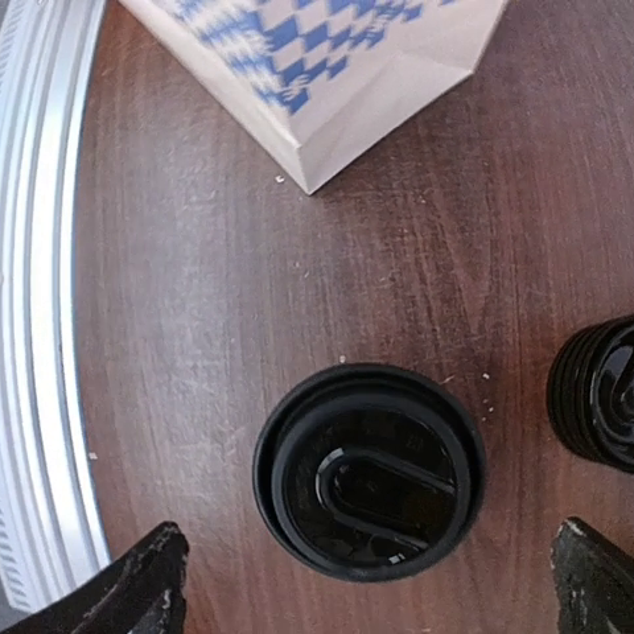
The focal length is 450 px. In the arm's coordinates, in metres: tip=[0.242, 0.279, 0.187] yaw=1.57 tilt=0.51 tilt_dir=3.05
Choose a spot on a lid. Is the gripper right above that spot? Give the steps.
Lid: pixel (371, 456)
Where the gripper would land: (362, 482)
Error right in the image: about 0.003 m
Error up in the image: about 0.010 m
Image right, in the arm's axes = (cos(yaw), sin(yaw)) = (cos(1.57), sin(1.57)) = (0.001, 1.000)
Image up, in the arm's axes = (-sin(yaw), cos(yaw)) = (-1.000, 0.001)
Move = error right * image right + error up * image up = 0.003 * (0.001, 1.000) + 0.010 * (-1.000, 0.001) = (-0.010, 0.003) m
Target = tip + move = (0.242, 0.279) + (-0.010, 0.003) = (0.232, 0.282) m
Distance to move = sqrt((-0.010)^2 + 0.003^2) = 0.010 m
Lined up (within 0.02 m)? 0.010 < 0.02, so yes
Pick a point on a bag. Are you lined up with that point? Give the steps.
Bag: pixel (318, 75)
Where the gripper would land: (362, 482)
Error right in the image: about -0.015 m
Error up in the image: about 0.156 m
Image right, in the arm's axes = (cos(yaw), sin(yaw)) = (cos(1.57), sin(1.57)) = (0.001, 1.000)
Image up, in the arm's axes = (-sin(yaw), cos(yaw)) = (-1.000, 0.001)
Move = error right * image right + error up * image up = -0.015 * (0.001, 1.000) + 0.156 * (-1.000, 0.001) = (-0.156, -0.015) m
Target = tip + move = (0.242, 0.279) + (-0.156, -0.015) = (0.086, 0.264) m
Distance to move = sqrt((-0.156)^2 + (-0.015)^2) = 0.157 m
Lined up (within 0.02 m)? 0.157 >= 0.02, so no
